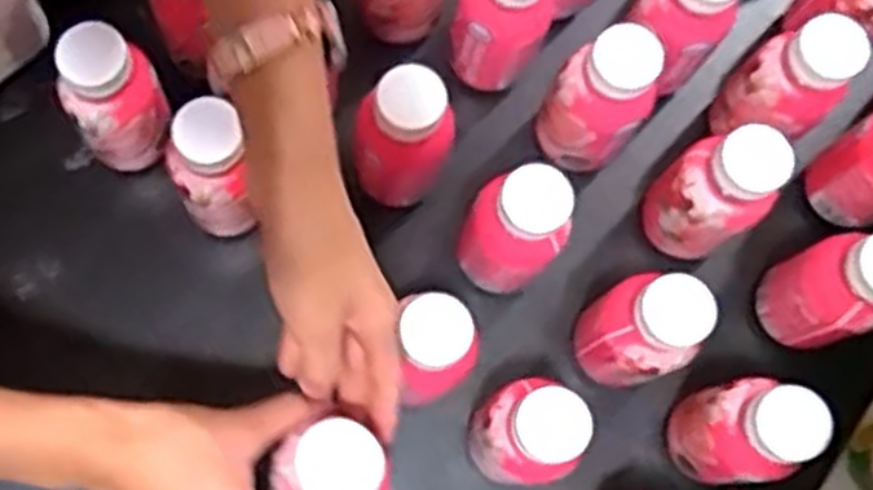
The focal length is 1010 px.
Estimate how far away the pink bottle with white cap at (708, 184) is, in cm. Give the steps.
Opposite edges: (655, 250), (779, 131)
True size ≈ 10.4 cm
Size in the image = √((779 − 655)² + (250 − 131)²) = 172 px
Depth = focal length × true size / size in the image = 1010 × 10.4 / 172 = 61.1 cm
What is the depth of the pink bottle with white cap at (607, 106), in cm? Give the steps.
Opposite edges: (647, 28), (556, 165)
True size ≈ 10.1 cm
Size in the image = √((647 − 556)² + (165 − 28)²) = 164 px
Depth = focal length × true size / size in the image = 1010 × 10.1 / 164 = 62.2 cm
